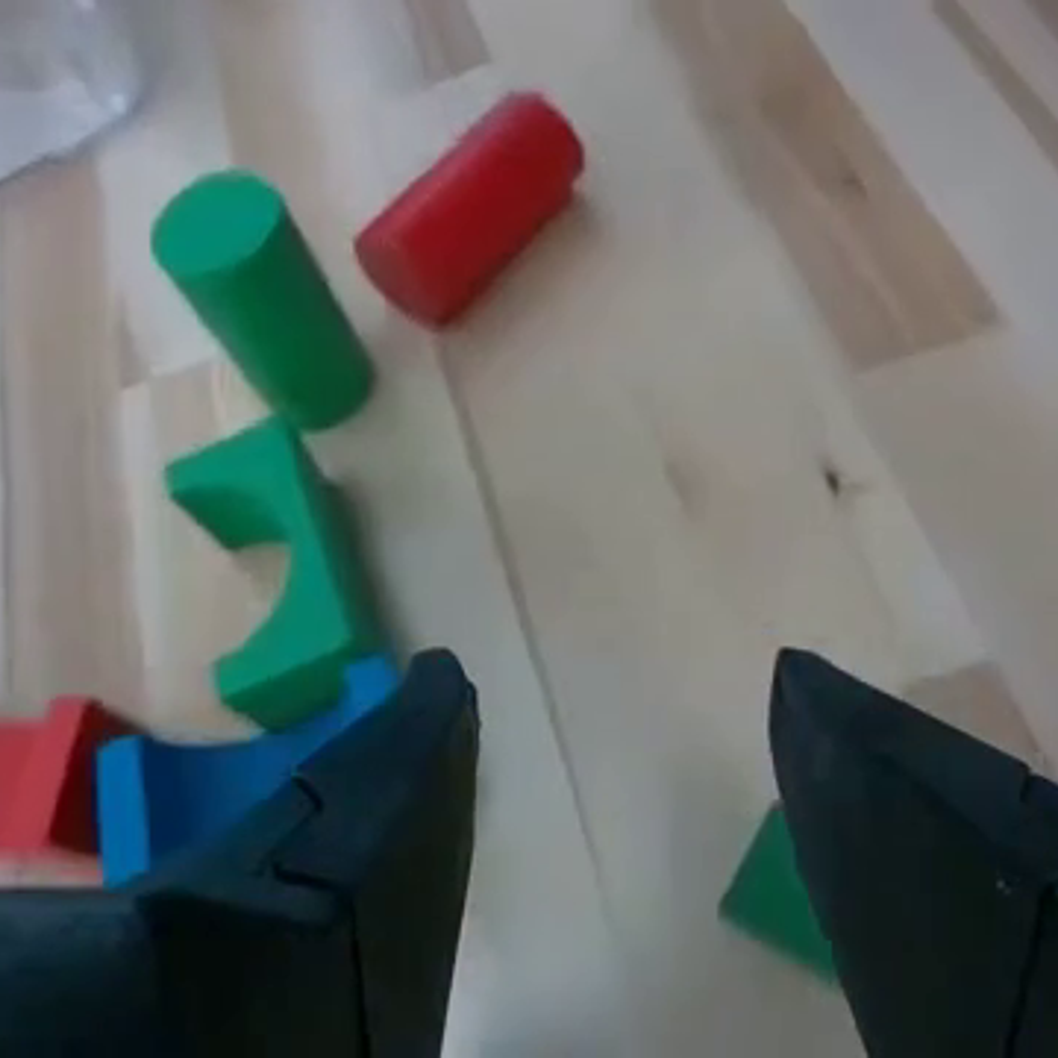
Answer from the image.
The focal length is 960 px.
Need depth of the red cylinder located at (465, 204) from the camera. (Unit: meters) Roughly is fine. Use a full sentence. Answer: From the lens, the red cylinder located at (465, 204) is about 0.24 meters away.
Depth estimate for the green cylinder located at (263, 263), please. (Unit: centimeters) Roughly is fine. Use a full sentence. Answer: The distance from the camera to the green cylinder located at (263, 263) is 20 centimeters.
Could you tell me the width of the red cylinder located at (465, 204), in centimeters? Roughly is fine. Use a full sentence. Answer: Width-wise, the red cylinder located at (465, 204) comes in at 3 centimeters.
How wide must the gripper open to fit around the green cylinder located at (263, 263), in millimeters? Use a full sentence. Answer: In reality, the green cylinder located at (263, 263) is 27 millimeters wide.
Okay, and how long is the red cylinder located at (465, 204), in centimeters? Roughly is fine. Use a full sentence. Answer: Measured along its longest side, the red cylinder located at (465, 204) is about 7 centimeters.
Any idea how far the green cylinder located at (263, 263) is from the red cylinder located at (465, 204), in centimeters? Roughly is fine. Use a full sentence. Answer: The vector from the green cylinder located at (263, 263) to the red cylinder located at (465, 204) has a length of 6 centimeters.
